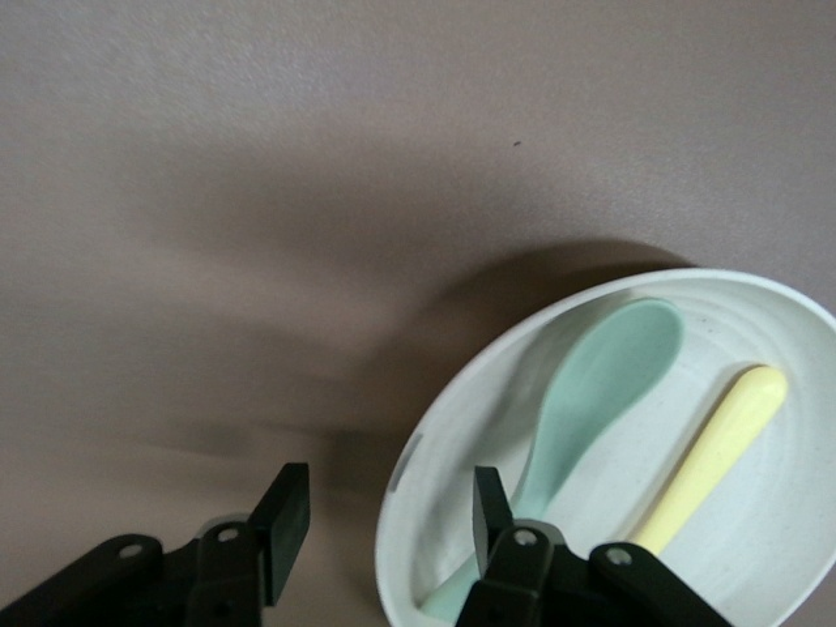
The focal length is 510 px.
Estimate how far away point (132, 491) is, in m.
0.18
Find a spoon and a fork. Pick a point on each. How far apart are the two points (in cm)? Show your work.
Spoon: at (593, 387), depth ≈ 17.7 cm
Fork: at (715, 451), depth ≈ 20.5 cm
Difference in the image plane ≈ 6.7 cm
Depth difference = 20.5 - 17.7 = 2.8 cm
Distance = √(difference in the image plane² + depth difference²) = √(6.7² + 2.8²) = 7.3 cm
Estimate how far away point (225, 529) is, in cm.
11.8
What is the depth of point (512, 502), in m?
0.19
